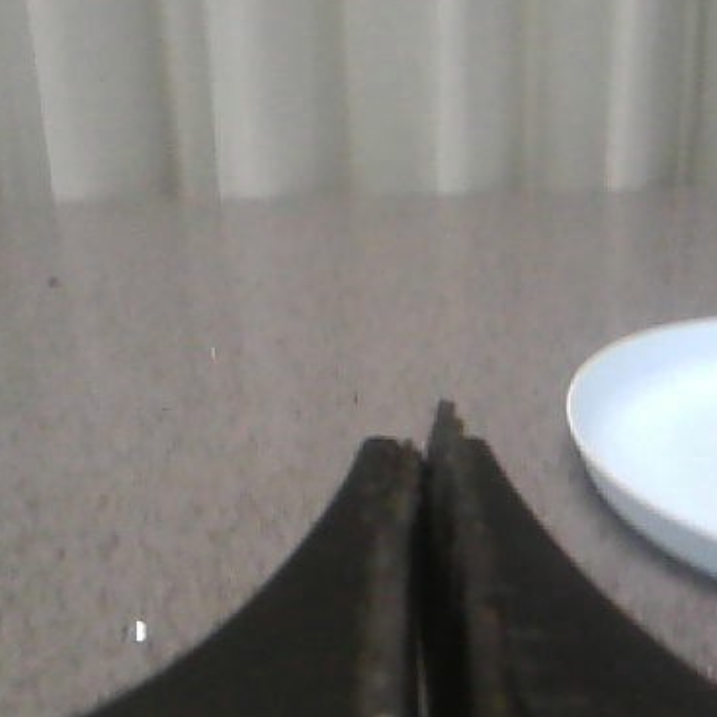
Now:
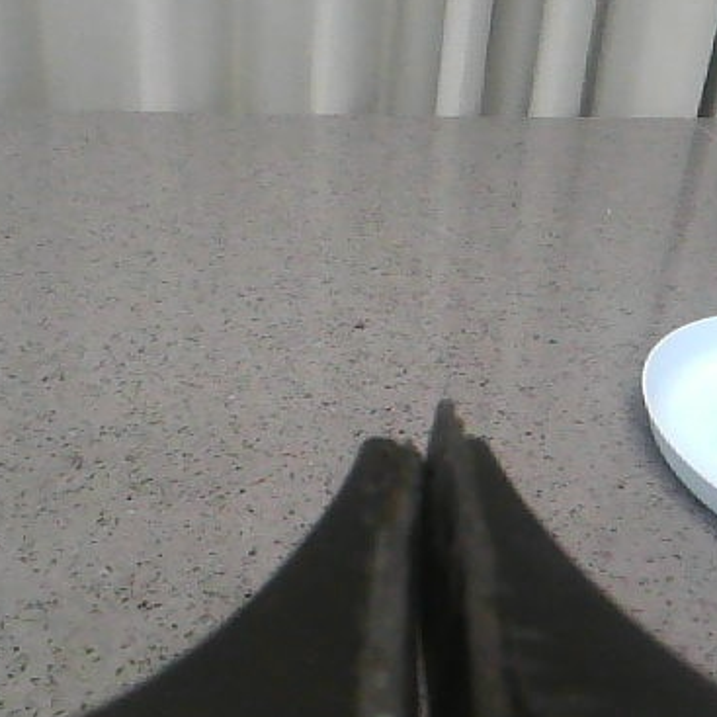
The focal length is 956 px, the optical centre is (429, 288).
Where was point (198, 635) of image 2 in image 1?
hidden
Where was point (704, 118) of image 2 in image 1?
out of view
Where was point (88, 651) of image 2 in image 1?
hidden
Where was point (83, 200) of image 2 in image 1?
[380, 261]
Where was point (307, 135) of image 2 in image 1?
[602, 210]
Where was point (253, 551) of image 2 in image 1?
hidden
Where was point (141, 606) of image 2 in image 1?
hidden
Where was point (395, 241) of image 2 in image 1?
[706, 290]
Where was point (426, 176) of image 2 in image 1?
out of view
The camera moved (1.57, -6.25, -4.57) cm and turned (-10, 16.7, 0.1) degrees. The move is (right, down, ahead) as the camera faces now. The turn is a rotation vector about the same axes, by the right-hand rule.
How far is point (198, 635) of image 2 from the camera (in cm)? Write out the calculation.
In image 1: hidden, so can't triangulate
Estimated depth ≈ 30.3 cm
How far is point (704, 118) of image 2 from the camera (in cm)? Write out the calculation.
In image 1: out of view, so can't triangulate
Estimated depth ≈ 84.9 cm
